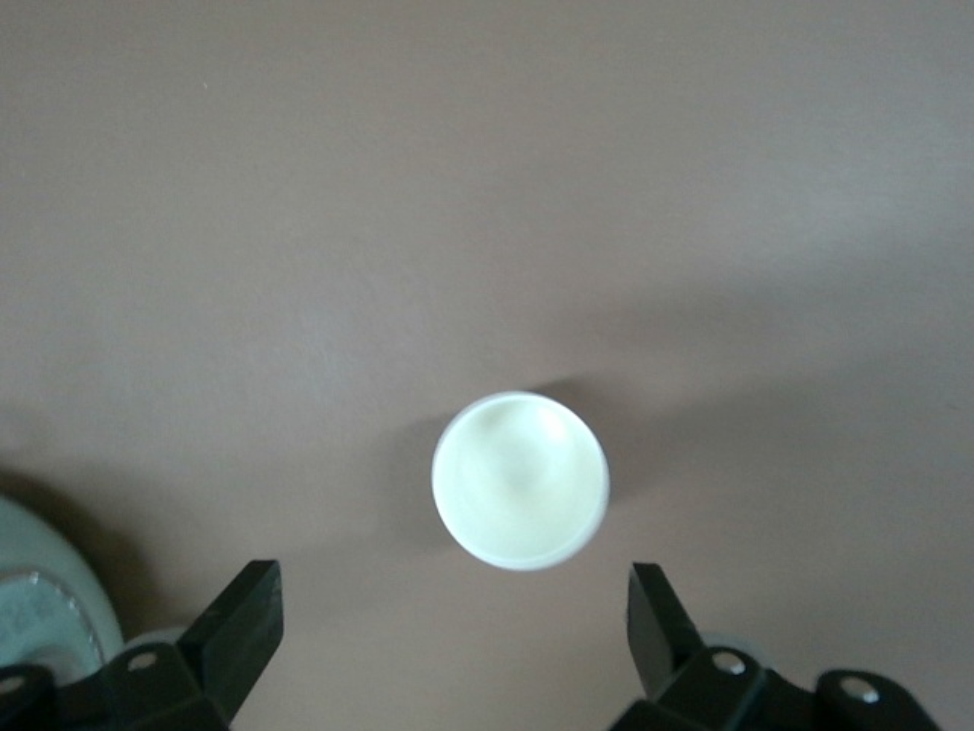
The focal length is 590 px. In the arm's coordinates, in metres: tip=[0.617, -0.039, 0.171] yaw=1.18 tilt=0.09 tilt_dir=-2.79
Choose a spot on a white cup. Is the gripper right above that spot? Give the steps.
White cup: at (519, 465)
Spot straight below the gripper: (492, 473)
Gap right in the image ≈ 0.016 m
Gap up in the image ≈ 0.004 m
Image right, in the arm's axes = (cos(yaw), sin(yaw)) = (cos(1.18), sin(1.18)) = (0.381, 0.925)
Image up, in the arm's axes = (-sin(yaw), cos(yaw)) = (-0.925, 0.381)
Move = gap right × image right + gap up × image up = 0.016 × (0.381, 0.925) + 0.004 × (-0.925, 0.381) = (0.002, 0.016) m
Target = tip + move = (0.617, -0.039) + (0.002, 0.016) = (0.619, -0.023) m
Length of the move = √(0.002² + 0.016²) = 0.016 m
Lined up (within 0.02 m)? 0.016 < 0.02, so yes
